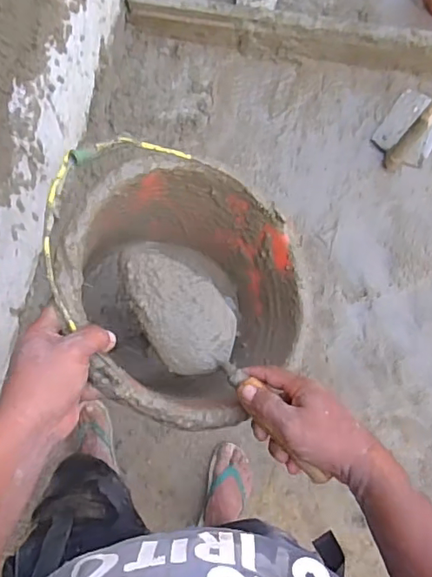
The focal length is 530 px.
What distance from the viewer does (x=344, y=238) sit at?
1.515 meters

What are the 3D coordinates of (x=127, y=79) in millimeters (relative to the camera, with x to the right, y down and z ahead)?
(-263, -623, 1608)

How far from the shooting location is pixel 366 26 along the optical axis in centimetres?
151.0

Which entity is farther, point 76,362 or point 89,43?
point 89,43

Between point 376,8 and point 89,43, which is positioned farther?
point 376,8

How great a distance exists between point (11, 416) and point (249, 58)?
1.475 meters

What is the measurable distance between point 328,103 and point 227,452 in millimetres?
1067

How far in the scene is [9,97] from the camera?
104.2cm

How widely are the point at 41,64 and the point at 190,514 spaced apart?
1085 millimetres

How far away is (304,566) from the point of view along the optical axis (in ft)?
1.389

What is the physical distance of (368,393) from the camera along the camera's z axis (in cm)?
141.7

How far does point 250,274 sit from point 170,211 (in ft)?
0.417

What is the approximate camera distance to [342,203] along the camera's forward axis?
152.8cm

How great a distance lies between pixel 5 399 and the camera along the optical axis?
0.418 metres

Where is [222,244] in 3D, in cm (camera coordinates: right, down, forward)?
(0.9, -5.5, 67.7)

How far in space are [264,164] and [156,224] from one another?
94.6cm

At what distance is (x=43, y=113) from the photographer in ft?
3.751

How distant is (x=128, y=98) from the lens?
1.592 meters

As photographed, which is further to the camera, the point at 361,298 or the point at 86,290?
the point at 361,298

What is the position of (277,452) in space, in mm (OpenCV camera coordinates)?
(62, 163, 517)

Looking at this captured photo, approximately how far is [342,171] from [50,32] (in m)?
0.846

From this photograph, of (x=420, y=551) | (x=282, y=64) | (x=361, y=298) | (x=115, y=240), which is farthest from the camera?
(x=282, y=64)

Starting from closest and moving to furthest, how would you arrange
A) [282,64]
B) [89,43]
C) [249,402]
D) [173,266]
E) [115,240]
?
[249,402]
[173,266]
[115,240]
[89,43]
[282,64]
